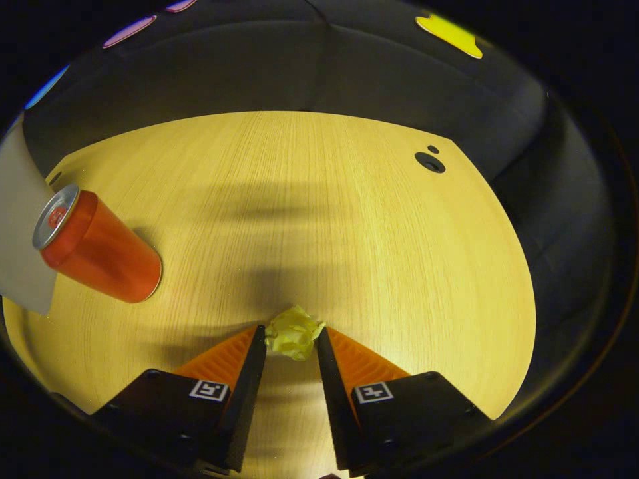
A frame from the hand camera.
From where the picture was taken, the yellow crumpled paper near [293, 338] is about one hundred twenty-six millimetres away.
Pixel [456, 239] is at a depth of two hundred nineteen millimetres.
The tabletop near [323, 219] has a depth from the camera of two hundred three millimetres.
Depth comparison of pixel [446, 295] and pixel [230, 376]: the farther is pixel [446, 295].
